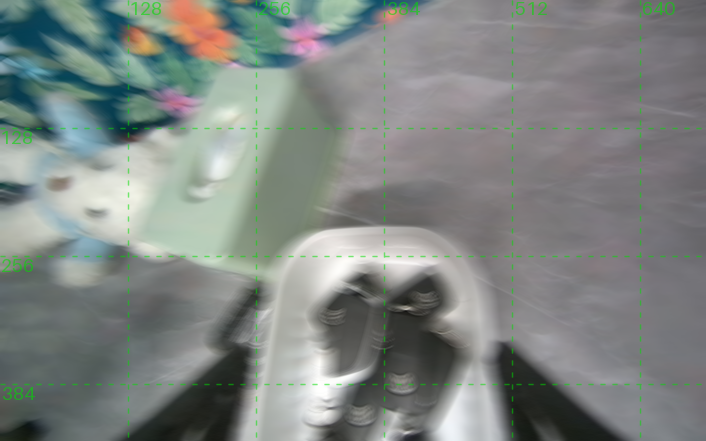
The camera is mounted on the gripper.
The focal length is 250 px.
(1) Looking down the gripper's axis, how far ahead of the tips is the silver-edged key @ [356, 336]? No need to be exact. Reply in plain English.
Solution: The silver-edged key @ [356, 336] lies ahead of the gripper tips, along the gripper axis, by 80mm.
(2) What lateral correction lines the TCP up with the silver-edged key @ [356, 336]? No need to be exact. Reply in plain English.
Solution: I need to move sideways to line up with the silver-edged key @ [356, 336], and the move is 6mm to the left.
